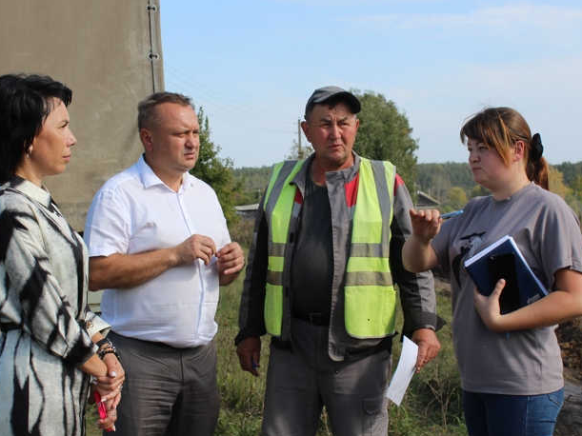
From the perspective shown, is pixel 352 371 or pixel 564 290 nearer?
pixel 564 290

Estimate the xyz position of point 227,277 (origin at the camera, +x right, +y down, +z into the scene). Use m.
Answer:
(-0.27, 0.26, 3.48)

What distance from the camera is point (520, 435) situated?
273 cm

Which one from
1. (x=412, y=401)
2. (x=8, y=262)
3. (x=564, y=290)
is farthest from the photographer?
(x=412, y=401)

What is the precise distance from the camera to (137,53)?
4787 mm

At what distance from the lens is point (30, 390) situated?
7.59 ft

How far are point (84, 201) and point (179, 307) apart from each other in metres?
1.71

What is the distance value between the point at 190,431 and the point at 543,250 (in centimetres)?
161

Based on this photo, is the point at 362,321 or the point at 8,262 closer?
the point at 8,262

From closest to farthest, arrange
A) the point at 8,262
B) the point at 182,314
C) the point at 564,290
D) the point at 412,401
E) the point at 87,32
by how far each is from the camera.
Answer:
the point at 8,262
the point at 564,290
the point at 182,314
the point at 87,32
the point at 412,401

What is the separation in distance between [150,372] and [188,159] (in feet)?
2.89

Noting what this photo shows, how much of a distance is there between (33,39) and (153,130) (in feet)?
4.68

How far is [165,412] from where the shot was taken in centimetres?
330

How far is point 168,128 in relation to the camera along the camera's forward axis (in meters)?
3.37

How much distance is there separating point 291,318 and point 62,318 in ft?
4.64

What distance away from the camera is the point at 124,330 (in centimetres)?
324

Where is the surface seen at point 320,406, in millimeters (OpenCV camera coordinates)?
(131, 841, 3621)

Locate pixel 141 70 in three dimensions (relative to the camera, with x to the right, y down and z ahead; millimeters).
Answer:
(-888, -874, 4799)

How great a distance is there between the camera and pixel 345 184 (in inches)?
142

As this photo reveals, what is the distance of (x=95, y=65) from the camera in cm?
464

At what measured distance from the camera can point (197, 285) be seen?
3.31m

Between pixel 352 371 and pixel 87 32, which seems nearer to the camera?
pixel 352 371

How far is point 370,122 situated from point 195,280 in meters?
43.1
